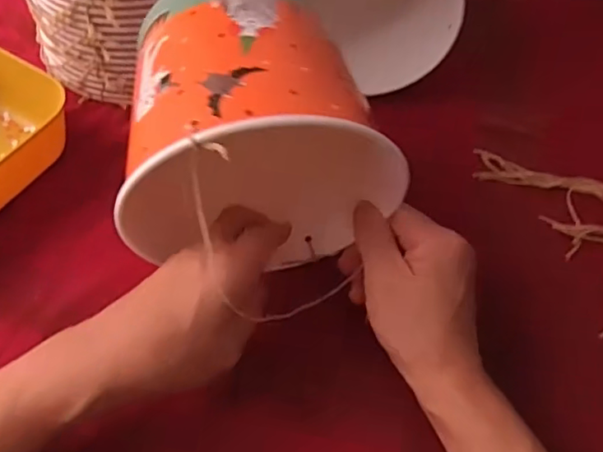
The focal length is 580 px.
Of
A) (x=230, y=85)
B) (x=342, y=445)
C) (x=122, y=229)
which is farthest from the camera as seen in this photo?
(x=342, y=445)

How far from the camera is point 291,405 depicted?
1.199ft

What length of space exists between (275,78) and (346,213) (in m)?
0.129

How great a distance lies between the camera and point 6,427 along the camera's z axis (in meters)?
0.265

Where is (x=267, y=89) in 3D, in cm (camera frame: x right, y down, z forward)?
(-1.7, -6.7, 27.9)

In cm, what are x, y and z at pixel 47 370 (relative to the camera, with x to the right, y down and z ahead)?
(-12.0, 6.7, 27.1)

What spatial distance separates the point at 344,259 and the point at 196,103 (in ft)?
0.526

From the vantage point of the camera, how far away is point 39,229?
409 mm

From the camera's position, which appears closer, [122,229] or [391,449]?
[122,229]

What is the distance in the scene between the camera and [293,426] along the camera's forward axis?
1.185 feet

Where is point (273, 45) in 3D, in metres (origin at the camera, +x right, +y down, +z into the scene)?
(-0.015, -0.096, 0.300)

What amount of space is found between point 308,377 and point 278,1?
0.752 feet

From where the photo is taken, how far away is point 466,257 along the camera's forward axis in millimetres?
341

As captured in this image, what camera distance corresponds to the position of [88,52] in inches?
17.54

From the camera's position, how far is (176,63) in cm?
30.1

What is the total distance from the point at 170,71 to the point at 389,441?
0.250 meters

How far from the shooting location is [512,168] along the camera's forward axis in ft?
1.659

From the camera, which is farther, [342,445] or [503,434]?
[342,445]

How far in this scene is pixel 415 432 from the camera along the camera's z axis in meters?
0.364

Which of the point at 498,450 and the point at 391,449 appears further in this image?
the point at 391,449

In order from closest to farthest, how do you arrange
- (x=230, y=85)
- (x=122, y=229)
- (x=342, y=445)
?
(x=230, y=85)
(x=122, y=229)
(x=342, y=445)

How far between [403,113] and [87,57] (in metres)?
0.296

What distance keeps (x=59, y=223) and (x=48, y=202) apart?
24 millimetres
